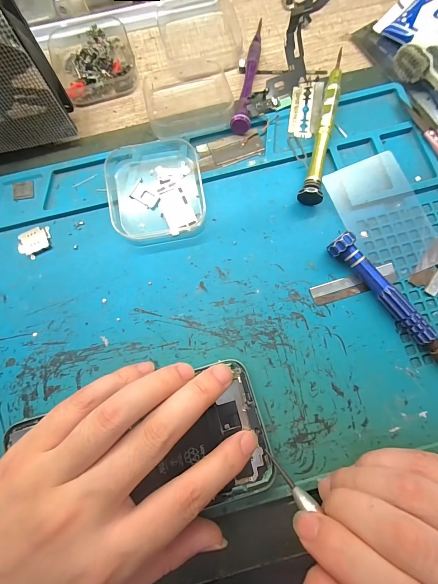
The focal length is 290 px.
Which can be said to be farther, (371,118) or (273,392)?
(371,118)

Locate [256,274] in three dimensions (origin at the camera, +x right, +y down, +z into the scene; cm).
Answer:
(2.5, -1.2, 19.3)

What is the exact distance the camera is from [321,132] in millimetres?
199

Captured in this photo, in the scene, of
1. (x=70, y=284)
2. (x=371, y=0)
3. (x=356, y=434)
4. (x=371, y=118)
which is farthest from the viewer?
(x=371, y=0)

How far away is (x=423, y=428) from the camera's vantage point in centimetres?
17.0

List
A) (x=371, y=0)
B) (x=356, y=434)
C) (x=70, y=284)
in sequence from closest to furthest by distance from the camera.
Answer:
(x=356, y=434) → (x=70, y=284) → (x=371, y=0)

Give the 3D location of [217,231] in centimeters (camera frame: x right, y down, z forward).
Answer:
(-0.1, -4.2, 20.0)

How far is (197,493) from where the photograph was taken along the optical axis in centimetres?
13.6

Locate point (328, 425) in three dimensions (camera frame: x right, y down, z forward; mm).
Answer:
(66, 81, 173)

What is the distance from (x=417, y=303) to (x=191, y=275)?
0.491 ft

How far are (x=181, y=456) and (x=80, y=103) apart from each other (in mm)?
267

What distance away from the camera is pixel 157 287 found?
19.3 cm

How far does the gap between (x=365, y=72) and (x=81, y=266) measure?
0.868 feet

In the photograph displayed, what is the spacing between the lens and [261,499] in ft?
0.540

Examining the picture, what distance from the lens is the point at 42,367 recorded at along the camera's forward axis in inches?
7.25

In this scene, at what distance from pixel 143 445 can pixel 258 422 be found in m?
0.069

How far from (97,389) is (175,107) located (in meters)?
0.212

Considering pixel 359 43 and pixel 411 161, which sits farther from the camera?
pixel 359 43

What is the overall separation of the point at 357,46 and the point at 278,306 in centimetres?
22.6

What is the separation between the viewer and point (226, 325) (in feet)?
0.613

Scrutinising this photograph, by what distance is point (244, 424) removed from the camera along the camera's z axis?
170mm

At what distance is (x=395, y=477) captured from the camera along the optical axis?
0.417 feet

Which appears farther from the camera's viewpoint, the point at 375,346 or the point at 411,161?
the point at 411,161
